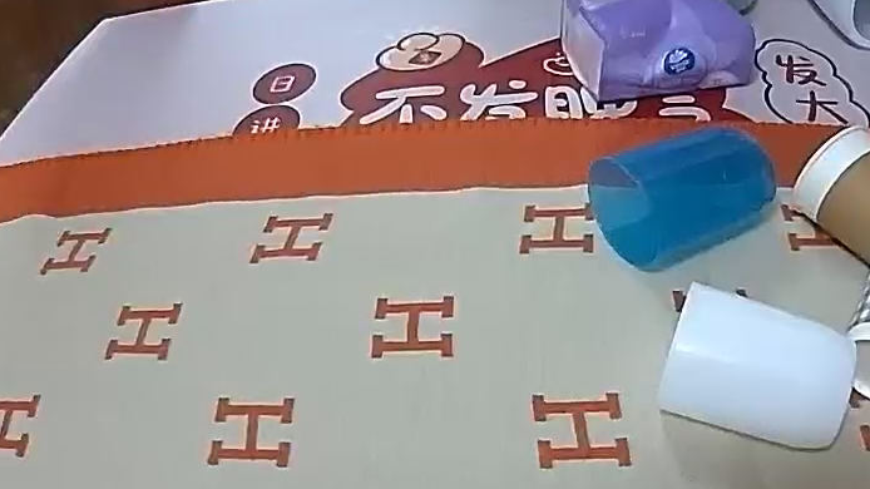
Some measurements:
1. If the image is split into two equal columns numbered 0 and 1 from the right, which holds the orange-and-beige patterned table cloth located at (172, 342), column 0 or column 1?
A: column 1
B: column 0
A
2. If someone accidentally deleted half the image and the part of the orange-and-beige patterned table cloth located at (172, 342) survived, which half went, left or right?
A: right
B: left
A
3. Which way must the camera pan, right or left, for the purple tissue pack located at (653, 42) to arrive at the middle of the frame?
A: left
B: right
B
